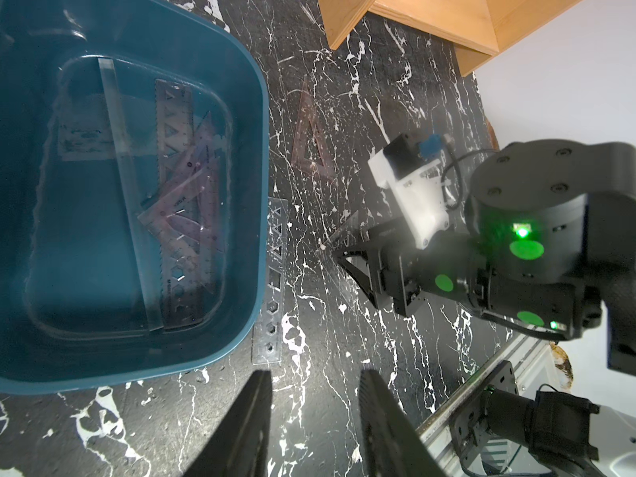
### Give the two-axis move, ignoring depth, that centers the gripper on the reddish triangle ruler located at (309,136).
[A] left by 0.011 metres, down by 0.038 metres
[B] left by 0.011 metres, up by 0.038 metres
B

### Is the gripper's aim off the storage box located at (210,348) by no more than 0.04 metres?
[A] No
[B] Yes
A

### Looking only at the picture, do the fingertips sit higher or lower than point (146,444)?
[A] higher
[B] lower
A

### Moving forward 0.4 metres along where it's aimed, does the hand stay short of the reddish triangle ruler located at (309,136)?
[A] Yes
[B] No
B

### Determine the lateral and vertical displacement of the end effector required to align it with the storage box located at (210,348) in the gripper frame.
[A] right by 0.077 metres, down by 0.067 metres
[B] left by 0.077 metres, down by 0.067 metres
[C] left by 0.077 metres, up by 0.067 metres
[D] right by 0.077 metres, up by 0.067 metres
B

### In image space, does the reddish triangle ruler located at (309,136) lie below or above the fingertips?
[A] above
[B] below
A

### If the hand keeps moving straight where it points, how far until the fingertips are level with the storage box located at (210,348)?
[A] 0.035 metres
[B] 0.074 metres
B

